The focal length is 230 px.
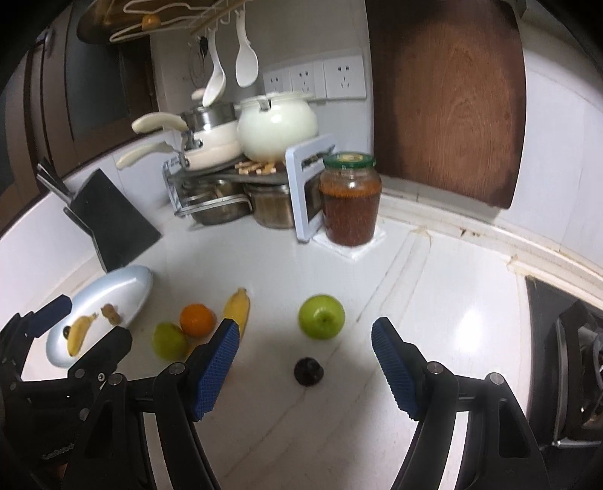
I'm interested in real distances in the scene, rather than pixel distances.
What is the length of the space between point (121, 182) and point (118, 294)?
29.8cm

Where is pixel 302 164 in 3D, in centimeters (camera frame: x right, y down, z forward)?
(-0.4, -14.2, 33.0)

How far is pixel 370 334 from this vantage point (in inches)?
10.00

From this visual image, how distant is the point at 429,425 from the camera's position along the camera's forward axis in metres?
0.05

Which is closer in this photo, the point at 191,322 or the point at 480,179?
the point at 191,322

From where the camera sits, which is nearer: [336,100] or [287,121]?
[287,121]

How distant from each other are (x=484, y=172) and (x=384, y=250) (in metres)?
0.22

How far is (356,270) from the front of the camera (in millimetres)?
345

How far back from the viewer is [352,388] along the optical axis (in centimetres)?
20.5

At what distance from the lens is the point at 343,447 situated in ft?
0.51

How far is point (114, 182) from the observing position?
0.41m

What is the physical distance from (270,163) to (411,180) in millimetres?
256

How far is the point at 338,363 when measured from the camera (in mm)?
230

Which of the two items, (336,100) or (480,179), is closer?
(480,179)

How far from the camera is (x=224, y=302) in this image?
31.7 cm

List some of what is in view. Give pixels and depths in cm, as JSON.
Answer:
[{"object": "small dark fruit", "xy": [308, 371], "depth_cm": 20.4}]

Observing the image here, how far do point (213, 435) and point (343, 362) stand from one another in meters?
0.16

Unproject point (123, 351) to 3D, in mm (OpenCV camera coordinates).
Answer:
(-109, 55, 100)
